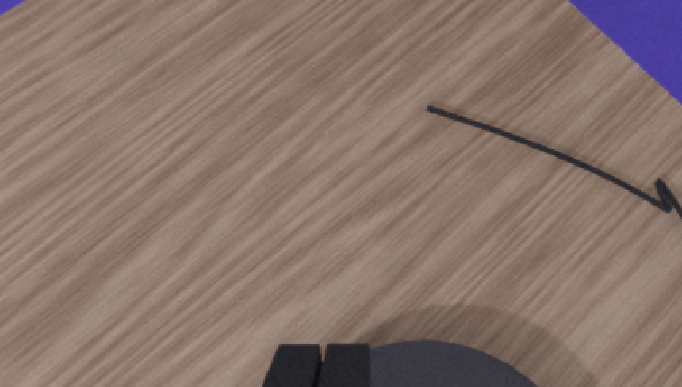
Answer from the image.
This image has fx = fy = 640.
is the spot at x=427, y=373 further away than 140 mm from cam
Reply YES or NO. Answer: YES
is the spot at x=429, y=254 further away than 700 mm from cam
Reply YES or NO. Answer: NO
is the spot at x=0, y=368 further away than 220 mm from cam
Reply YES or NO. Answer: YES
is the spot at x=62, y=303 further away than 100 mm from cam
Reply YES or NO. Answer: YES
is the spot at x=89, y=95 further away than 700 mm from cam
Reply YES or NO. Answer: NO
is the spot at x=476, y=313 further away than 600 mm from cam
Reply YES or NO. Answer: NO
